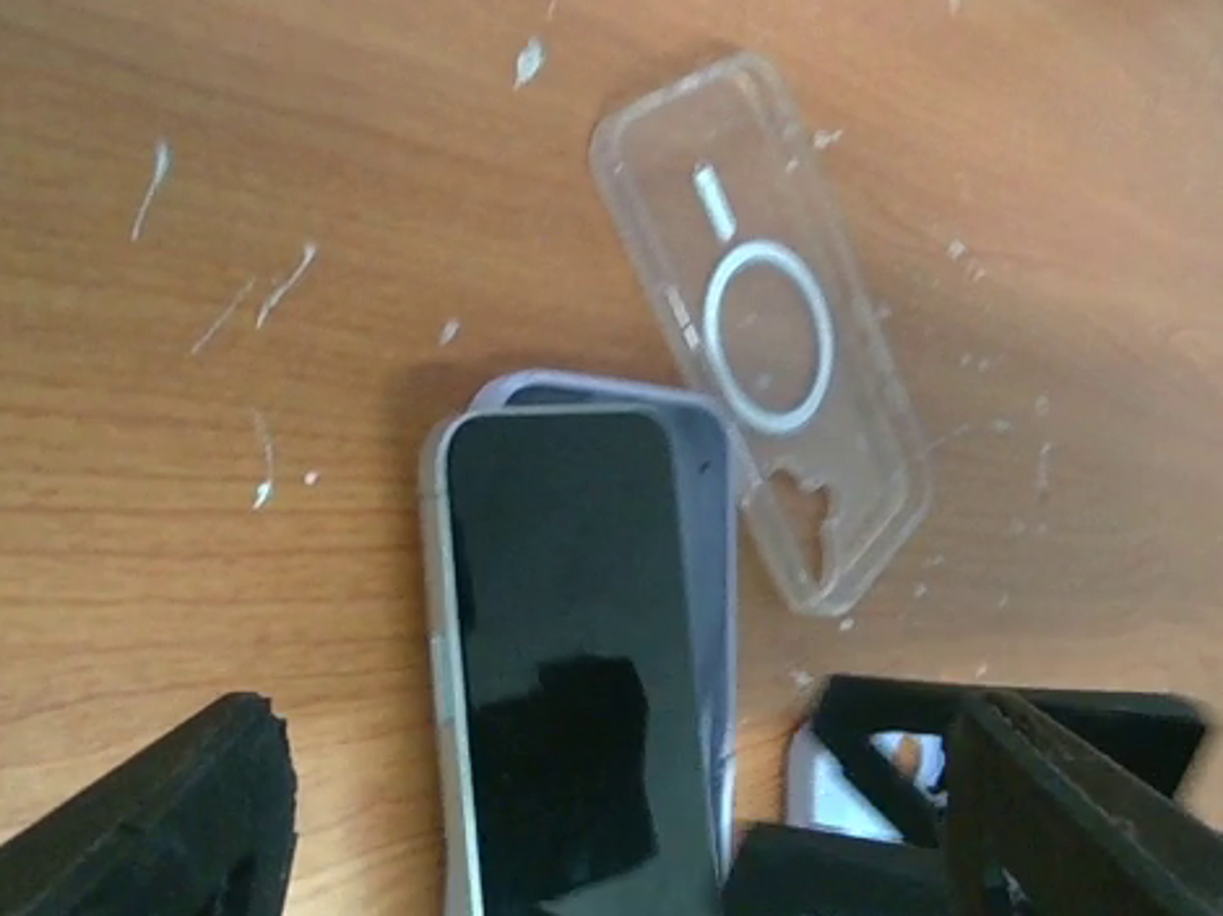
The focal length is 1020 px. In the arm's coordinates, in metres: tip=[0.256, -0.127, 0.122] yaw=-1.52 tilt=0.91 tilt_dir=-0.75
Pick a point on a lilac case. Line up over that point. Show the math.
Lilac case: at (690, 417)
Spot straight below the gripper: (177, 652)
Error right in the picture: about 0.119 m
Error up in the picture: about 0.050 m
Picture right, in the arm's axes = (cos(yaw), sin(yaw)) = (cos(-1.52), sin(-1.52)) = (0.051, -0.999)
Picture up, in the arm's axes = (-sin(yaw), cos(yaw)) = (0.999, 0.051)
Move = error right * picture right + error up * picture up = 0.119 * (0.051, -0.999) + 0.050 * (0.999, 0.051) = (0.056, -0.116) m
Target = tip + move = (0.256, -0.127) + (0.056, -0.116) = (0.312, -0.243) m
Length of the move = sqrt(0.056^2 + (-0.116)^2) = 0.129 m
Lined up before moving (within 0.02 m)? 0.129 >= 0.02, so no
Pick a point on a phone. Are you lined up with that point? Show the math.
Phone: at (578, 828)
Spot straight below the gripper: (177, 652)
Error right in the picture: about 0.075 m
Error up in the picture: about -0.039 m
Picture right, in the arm's axes = (cos(yaw), sin(yaw)) = (cos(-1.52), sin(-1.52)) = (0.051, -0.999)
Picture up, in the arm's axes = (-sin(yaw), cos(yaw)) = (0.999, 0.051)
Move = error right * picture right + error up * picture up = 0.075 * (0.051, -0.999) + (-0.039) * (0.999, 0.051) = (-0.035, -0.077) m
Target = tip + move = (0.256, -0.127) + (-0.035, -0.077) = (0.221, -0.204) m
Length of the move = sqrt((-0.035)^2 + (-0.077)^2) = 0.085 m
Lined up (within 0.02 m)? 0.085 >= 0.02, so no
